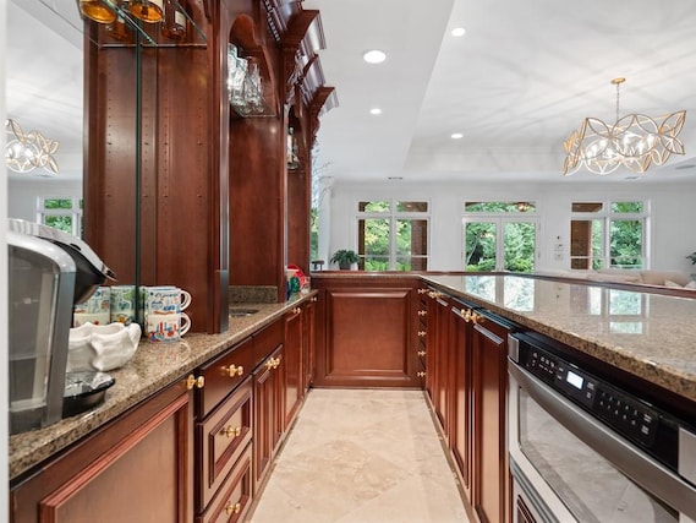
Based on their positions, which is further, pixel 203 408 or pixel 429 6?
pixel 429 6

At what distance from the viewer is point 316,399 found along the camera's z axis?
3.20m

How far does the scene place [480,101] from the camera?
16.2ft

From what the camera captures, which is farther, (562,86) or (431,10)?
(562,86)

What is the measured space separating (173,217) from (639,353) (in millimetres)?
1309

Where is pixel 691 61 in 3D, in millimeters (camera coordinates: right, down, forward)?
(3145, -1823, 3854)

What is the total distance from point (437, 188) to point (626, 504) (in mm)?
8421

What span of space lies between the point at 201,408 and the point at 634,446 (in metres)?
0.95

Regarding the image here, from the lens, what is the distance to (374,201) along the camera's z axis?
8.93m

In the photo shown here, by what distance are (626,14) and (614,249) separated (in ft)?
21.6

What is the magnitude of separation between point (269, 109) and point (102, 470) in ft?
6.63

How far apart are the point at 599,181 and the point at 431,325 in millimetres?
7290

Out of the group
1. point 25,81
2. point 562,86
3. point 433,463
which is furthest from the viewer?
point 562,86

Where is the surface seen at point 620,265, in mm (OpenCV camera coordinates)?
(5505, 74, 8549)

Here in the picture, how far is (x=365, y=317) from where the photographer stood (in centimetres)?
337

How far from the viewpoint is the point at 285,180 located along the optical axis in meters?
2.48

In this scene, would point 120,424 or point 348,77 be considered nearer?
point 120,424

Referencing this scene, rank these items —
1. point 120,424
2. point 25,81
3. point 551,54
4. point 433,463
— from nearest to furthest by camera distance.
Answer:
point 120,424 → point 25,81 → point 433,463 → point 551,54

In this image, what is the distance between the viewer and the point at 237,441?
1460 mm

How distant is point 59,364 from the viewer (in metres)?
0.66

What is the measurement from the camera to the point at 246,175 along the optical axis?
2444mm

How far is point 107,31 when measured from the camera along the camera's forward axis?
1.34 metres

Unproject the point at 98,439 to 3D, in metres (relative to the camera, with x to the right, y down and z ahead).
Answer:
(-0.41, 0.29, 0.72)
